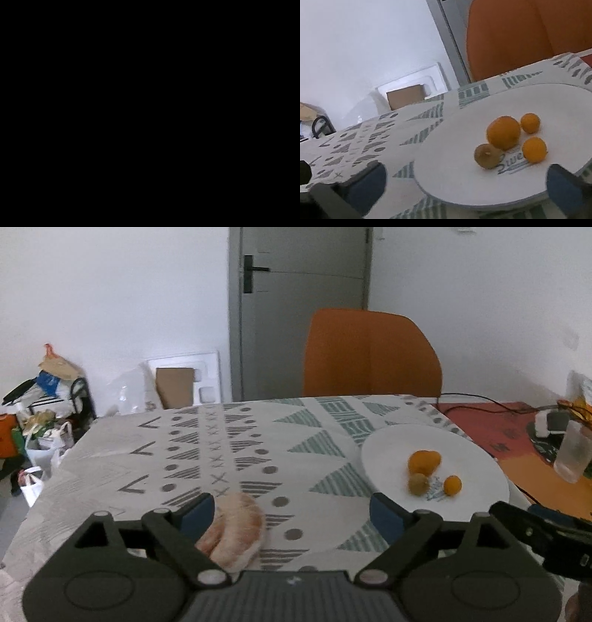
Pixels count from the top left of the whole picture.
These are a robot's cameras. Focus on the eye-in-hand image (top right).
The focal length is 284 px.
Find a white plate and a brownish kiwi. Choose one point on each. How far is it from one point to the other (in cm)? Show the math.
White plate: at (570, 114), depth ≈ 29.5 cm
Brownish kiwi: at (487, 156), depth ≈ 28.3 cm
Offset across the image ≈ 10.2 cm
Depth offset = 29.5 - 28.3 = 1.2 cm
Total distance = sqrt(offset across the image^2 + depth offset^2) = sqrt(10.2^2 + 1.2^2) = 10.3 cm
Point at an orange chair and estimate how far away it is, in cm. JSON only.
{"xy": [544, 19], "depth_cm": 77.2}
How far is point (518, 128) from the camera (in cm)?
30.3
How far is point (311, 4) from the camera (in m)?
1.63
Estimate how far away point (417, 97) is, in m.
1.80
